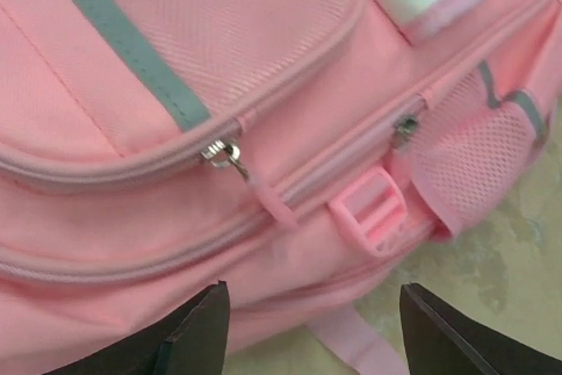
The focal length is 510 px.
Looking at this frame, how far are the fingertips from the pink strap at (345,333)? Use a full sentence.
Measured at the fingertips, my distance to the pink strap at (345,333) is 5.5 in.
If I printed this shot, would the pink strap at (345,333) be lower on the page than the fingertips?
Yes.
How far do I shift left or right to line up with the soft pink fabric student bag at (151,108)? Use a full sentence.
The arm's lateral step to align the jaws with the soft pink fabric student bag at (151,108) is 1.9 in left.
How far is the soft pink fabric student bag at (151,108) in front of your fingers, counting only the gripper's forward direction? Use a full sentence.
The axial distance from the jaws to the soft pink fabric student bag at (151,108) is 1.5 in.
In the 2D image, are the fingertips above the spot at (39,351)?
Yes.
